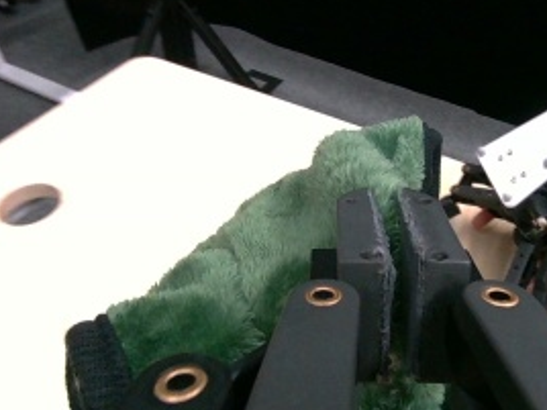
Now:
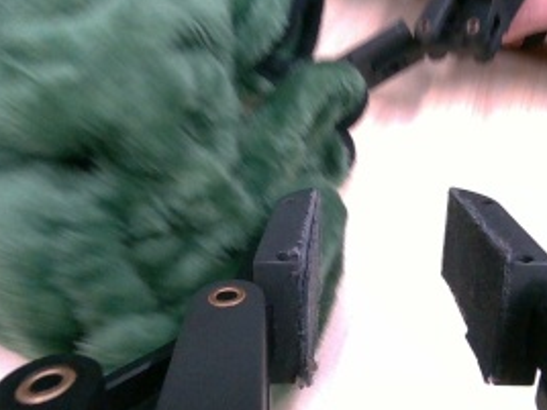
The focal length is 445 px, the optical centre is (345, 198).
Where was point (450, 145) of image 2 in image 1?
hidden
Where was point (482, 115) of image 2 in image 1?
hidden
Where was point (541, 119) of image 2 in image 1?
out of view
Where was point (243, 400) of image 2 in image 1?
on the gripper
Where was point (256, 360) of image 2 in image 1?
on the gripper
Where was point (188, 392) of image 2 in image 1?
on the gripper
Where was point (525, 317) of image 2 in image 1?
on the gripper
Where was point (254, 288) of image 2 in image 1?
on the gripper
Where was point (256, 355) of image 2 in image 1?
on the gripper
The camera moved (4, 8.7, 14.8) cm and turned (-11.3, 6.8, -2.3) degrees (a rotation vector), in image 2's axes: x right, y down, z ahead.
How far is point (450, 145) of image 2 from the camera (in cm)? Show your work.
Same point in image 1: hidden, so can't triangulate
Estimated depth ≈ 22.3 cm
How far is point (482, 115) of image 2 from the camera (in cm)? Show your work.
Same point in image 1: hidden, so can't triangulate
Estimated depth ≈ 24.1 cm
